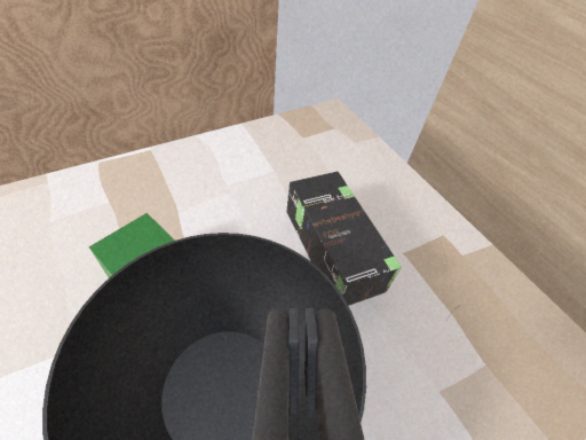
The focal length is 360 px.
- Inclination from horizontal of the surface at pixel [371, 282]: 89°
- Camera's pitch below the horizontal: 51°
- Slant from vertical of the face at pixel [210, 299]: 35°
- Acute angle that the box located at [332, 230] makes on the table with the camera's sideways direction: 68°
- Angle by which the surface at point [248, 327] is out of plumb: 42°
